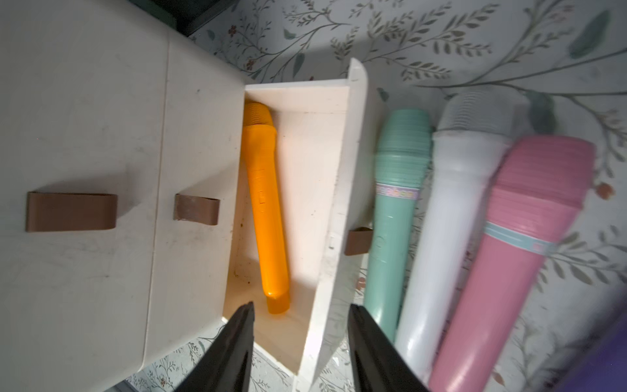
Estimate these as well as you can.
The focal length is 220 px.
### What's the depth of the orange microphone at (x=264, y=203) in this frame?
26.1 cm

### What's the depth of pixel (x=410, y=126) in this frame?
18.6 cm

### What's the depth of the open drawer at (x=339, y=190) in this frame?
18.0 cm

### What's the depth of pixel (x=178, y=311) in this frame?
19.8 cm

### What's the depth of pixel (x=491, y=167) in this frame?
16.1 cm

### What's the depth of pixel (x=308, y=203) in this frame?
27.8 cm

